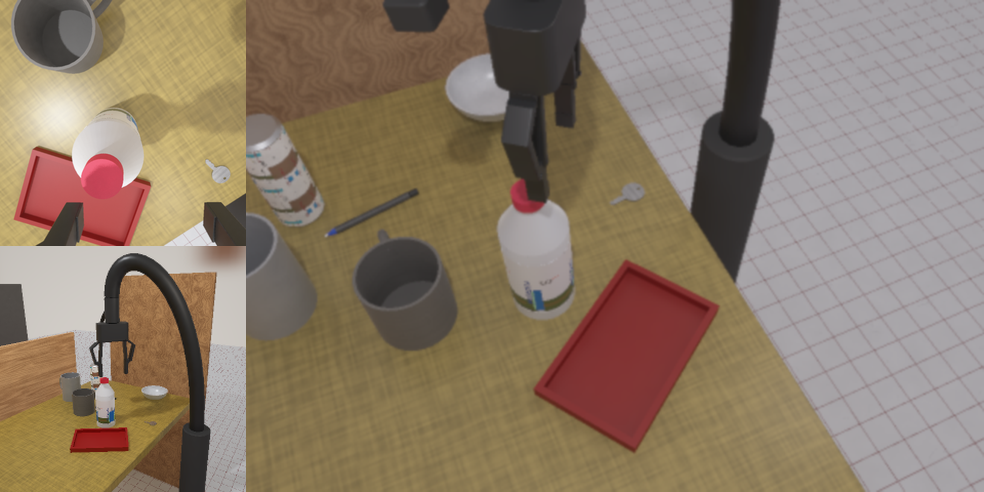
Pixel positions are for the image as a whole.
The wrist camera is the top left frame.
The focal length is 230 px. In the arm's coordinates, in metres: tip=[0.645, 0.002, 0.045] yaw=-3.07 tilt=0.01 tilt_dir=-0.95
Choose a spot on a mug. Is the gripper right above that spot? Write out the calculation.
Mug: at (59, 33)
Going straight down, the gripper lands at: (137, 173)
Error right in the picture ≈ -0.098 m
Error up in the picture ≈ 0.150 m
Picture right, in the arm's axes = (cos(yaw), sin(yaw)) = (cos(-3.07), sin(-3.07)) = (-0.997, -0.072)
Picture up, in the arm's axes = (-sin(yaw), cos(yaw)) = (0.072, -0.997)
Move = error right × picture right + error up × picture up = -0.098 × (-0.997, -0.072) + 0.150 × (0.072, -0.997) = (0.109, -0.142) m
Target = tip + move = (0.645, 0.002) + (0.109, -0.142) = (0.754, -0.140) m
Length of the move = √(0.109² + (-0.142)²) = 0.179 m
Lined up (within 0.02 m)? 0.179 ≥ 0.02, so no
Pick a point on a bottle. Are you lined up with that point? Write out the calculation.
Bottle: at (108, 145)
Going straight down, the gripper lands at: (137, 173)
Error right in the picture ≈ -0.025 m
Error up in the picture ≈ 0.035 m
Picture right, in the arm's axes = (cos(yaw), sin(yaw)) = (cos(-3.07), sin(-3.07)) = (-0.997, -0.072)
Picture up, in the arm's axes = (-sin(yaw), cos(yaw)) = (0.072, -0.997)
Move = error right × picture right + error up × picture up = -0.025 × (-0.997, -0.072) + 0.035 × (0.072, -0.997) = (0.027, -0.033) m
Target = tip + move = (0.645, 0.002) + (0.027, -0.033) = (0.672, -0.031) m
Length of the move = √(0.027² + (-0.033)²) = 0.043 m
Lined up (within 0.02 m)? 0.043 ≥ 0.02, so no
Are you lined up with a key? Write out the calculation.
Key: at (218, 172)
Going straight down, the gripper lands at: (137, 173)
Error right in the picture ≈ 0.125 m
Error up in the picture ≈ -0.047 m
Picture right, in the arm's axes = (cos(yaw), sin(yaw)) = (cos(-3.07), sin(-3.07)) = (-0.997, -0.072)
Picture up, in the arm's axes = (-sin(yaw), cos(yaw)) = (0.072, -0.997)
Move = error right × picture right + error up × picture up = 0.125 × (-0.997, -0.072) + (-0.047) × (0.072, -0.997) = (-0.128, 0.038) m
Target = tip + move = (0.645, 0.002) + (-0.128, 0.038) = (0.517, 0.040) m
Length of the move = √((-0.128)² + 0.038²) = 0.134 m
Lined up (within 0.02 m)? 0.134 ≥ 0.02, so no
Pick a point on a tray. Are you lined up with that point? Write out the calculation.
Tray: at (64, 186)
Going straight down, the gripper lands at: (137, 173)
Error right in the picture ≈ -0.103 m
Error up in the picture ≈ -0.066 m
Picture right, in the arm's axes = (cos(yaw), sin(yaw)) = (cos(-3.07), sin(-3.07)) = (-0.997, -0.072)
Picture up, in the arm's axes = (-sin(yaw), cos(yaw)) = (0.072, -0.997)
Move = error right × picture right + error up × picture up = -0.103 × (-0.997, -0.072) + (-0.066) × (0.072, -0.997) = (0.098, 0.073) m
Target = tip + move = (0.645, 0.002) + (0.098, 0.073) = (0.743, 0.075) m
Length of the move = √(0.098² + 0.073²) = 0.122 m
Lined up (within 0.02 m)? 0.122 ≥ 0.02, so no
